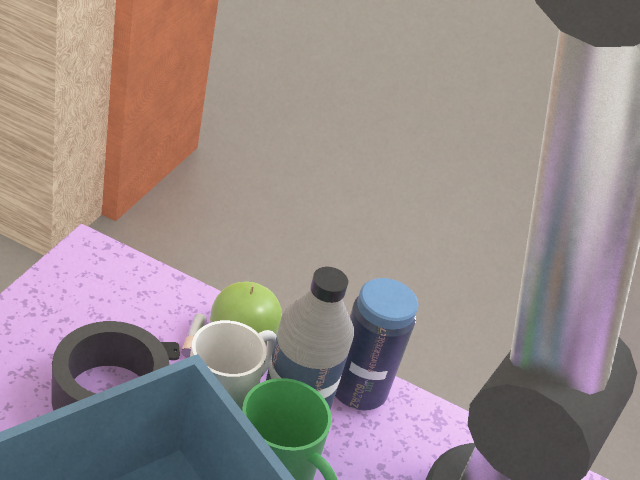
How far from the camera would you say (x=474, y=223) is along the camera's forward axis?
2.411 m

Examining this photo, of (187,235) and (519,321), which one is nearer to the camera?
(519,321)

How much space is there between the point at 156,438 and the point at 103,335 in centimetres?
12.2

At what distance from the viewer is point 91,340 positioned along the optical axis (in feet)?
2.969

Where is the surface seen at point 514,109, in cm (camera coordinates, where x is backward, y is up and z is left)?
(-286.8, 38.5, -57.4)

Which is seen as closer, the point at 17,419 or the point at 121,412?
the point at 121,412

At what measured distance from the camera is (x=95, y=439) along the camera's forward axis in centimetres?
78.5

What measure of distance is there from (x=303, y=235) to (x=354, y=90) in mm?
682

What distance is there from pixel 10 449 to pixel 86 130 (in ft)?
4.213

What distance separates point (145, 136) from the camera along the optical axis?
210.6cm

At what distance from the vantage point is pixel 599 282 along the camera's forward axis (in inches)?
26.23

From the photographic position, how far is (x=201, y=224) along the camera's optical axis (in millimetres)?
2207

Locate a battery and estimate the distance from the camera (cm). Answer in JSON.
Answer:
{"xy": [192, 330], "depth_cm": 97.6}

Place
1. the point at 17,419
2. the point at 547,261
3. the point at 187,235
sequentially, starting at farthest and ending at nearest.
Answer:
the point at 187,235 > the point at 17,419 > the point at 547,261

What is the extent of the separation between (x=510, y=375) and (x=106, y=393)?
0.313m

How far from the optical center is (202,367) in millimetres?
802

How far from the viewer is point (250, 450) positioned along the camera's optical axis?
0.765m

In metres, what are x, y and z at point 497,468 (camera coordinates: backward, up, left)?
(-0.770, -0.181, -0.141)
